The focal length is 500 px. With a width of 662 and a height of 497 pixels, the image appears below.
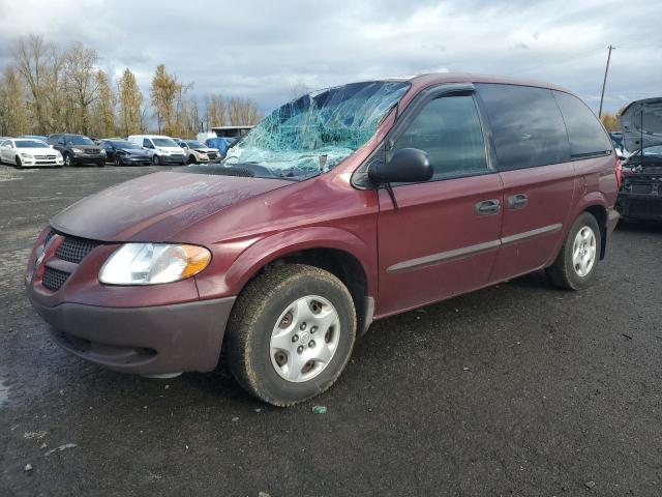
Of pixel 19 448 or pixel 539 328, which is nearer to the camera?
pixel 19 448

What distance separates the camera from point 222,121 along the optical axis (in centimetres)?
7369

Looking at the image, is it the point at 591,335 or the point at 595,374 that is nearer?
the point at 595,374

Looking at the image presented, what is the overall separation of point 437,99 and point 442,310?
1.66m

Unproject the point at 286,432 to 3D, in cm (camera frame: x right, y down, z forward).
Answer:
(-22, 88, 242)

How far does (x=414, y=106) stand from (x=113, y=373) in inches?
95.2

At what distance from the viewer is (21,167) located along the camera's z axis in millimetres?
24484

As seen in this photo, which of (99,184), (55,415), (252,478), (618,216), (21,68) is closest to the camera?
(252,478)

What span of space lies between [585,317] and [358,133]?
2.34 metres

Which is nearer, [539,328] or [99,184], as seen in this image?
[539,328]

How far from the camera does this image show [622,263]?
560 cm

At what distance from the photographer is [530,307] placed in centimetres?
410

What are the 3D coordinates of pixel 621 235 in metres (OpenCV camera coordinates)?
(4.20, -0.19, 7.29)

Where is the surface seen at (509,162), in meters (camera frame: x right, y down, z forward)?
(1.26, -0.61, 3.56)

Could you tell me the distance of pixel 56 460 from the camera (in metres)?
2.21

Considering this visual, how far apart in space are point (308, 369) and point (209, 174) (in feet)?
4.48

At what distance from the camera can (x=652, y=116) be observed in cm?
727

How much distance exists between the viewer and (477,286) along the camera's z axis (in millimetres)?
3551

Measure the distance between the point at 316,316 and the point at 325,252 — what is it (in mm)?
383

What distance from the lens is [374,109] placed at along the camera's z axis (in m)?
3.11

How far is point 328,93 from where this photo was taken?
11.8 feet

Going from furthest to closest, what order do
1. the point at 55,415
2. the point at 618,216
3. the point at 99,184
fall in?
the point at 99,184
the point at 618,216
the point at 55,415

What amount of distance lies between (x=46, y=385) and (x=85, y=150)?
27.6 metres
